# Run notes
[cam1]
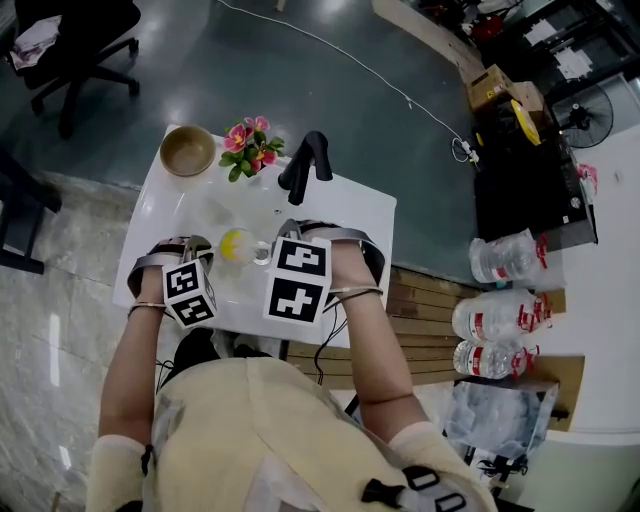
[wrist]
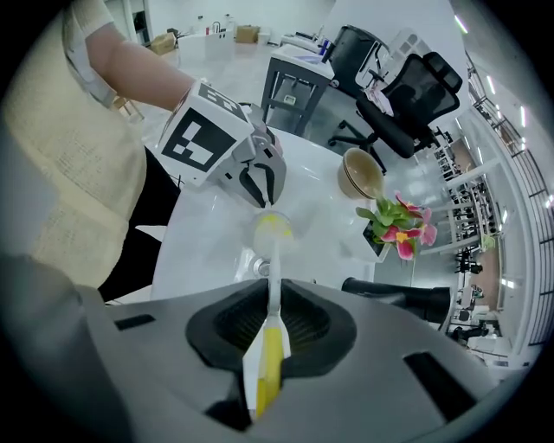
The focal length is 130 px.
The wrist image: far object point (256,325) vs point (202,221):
Point (202,221)
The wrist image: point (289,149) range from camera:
26.9cm
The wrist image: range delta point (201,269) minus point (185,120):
10.5cm
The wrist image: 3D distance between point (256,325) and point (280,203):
18.9cm
